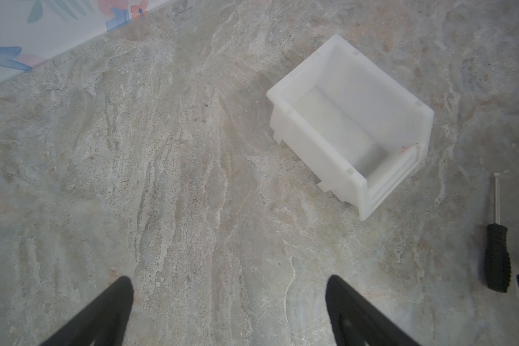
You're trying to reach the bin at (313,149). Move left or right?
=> right
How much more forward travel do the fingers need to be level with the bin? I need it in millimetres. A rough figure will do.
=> 151mm
